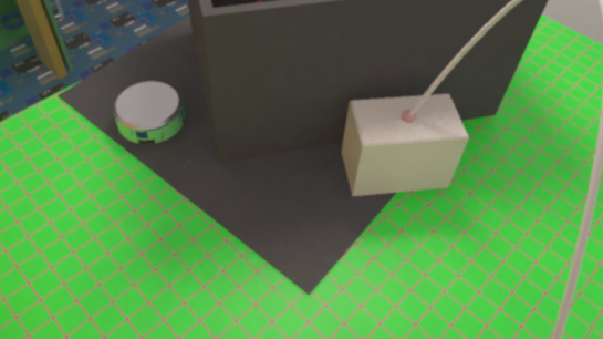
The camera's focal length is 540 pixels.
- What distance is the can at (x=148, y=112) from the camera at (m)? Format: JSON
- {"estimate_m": 0.659}
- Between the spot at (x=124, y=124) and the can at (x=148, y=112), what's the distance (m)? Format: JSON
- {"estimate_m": 0.032}
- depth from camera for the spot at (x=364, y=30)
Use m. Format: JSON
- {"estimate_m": 0.550}
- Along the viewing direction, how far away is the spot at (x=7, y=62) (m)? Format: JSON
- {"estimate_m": 2.115}
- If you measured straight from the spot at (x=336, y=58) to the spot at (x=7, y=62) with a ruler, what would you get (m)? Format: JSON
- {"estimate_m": 1.990}
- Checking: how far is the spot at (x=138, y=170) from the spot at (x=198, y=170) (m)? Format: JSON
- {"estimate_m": 0.072}
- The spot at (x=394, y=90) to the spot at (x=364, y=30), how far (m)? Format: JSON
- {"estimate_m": 0.110}
